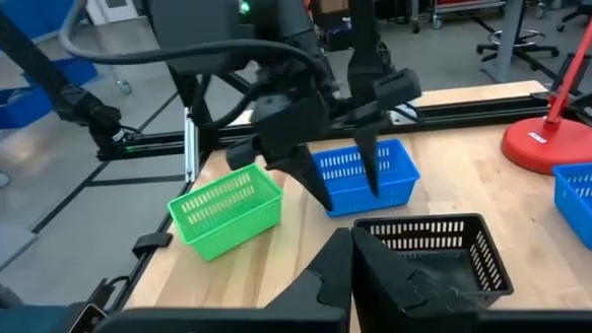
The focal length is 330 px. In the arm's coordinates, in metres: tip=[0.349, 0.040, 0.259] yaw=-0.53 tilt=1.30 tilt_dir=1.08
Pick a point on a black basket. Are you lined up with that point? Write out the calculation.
Black basket: pixel (445, 243)
Where the gripper would land if lowered straight down: below the image
Offset right in the image ≈ 0.112 m
Offset up in the image ≈ 0.219 m
Image right, in the arm's axes = (cos(yaw), sin(yaw)) = (cos(-0.53), sin(-0.53)) = (0.863, -0.506)
Image up, in the arm's axes = (-sin(yaw), cos(yaw)) = (0.506, 0.863)
Move = offset right × image right + offset up × image up = 0.112 × (0.863, -0.506) + 0.219 × (0.506, 0.863) = (0.207, 0.132) m
New position = tip + move = (0.349, 0.040) + (0.207, 0.132) = (0.556, 0.172) m
Distance to move = √(0.207² + 0.132²) = 0.246 m
Lined up (within 0.02 m)? 0.246 ≥ 0.02, so no
